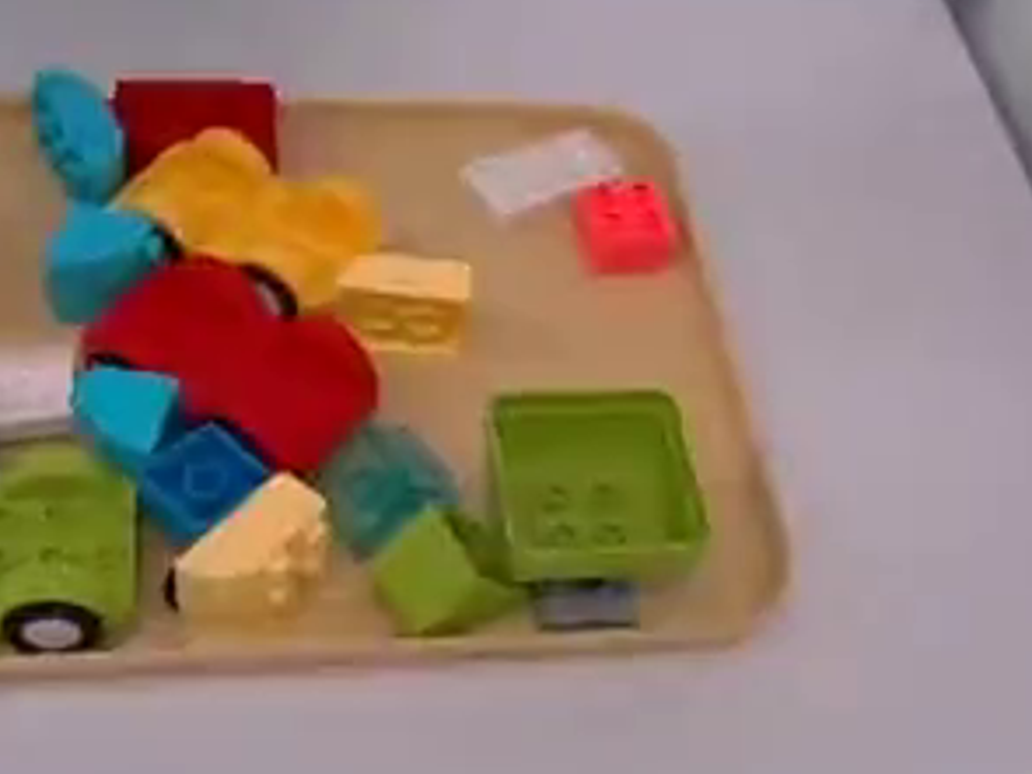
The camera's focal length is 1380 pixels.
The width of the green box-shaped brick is 0.067 m.
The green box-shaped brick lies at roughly 0.442 m from the camera.
